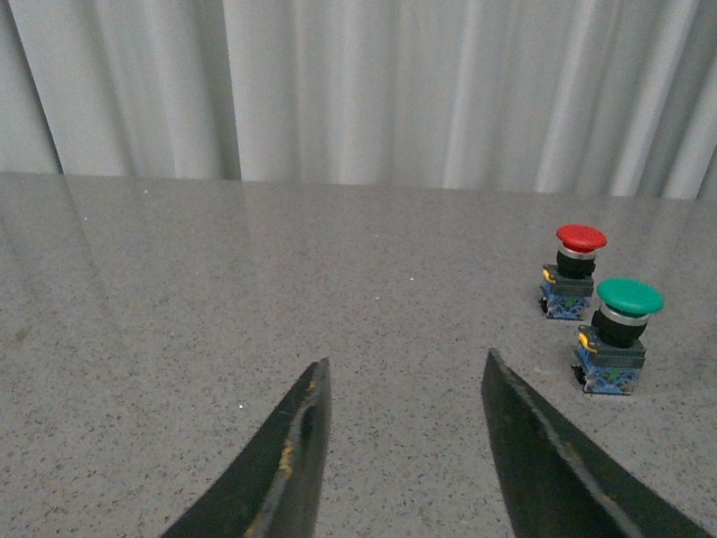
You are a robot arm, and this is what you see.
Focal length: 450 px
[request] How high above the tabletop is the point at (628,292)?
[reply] 7.5 cm
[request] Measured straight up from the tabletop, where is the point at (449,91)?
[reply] 14.1 cm
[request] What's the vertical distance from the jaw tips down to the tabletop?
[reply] 15.1 cm
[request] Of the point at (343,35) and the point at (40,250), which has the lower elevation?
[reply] the point at (40,250)
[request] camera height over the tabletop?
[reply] 21.9 cm
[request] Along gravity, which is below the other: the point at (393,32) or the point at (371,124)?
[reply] the point at (371,124)
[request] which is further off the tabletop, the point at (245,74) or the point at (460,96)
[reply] the point at (245,74)
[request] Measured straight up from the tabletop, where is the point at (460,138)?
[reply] 7.7 cm
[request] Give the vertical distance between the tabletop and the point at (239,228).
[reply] 0.0 cm
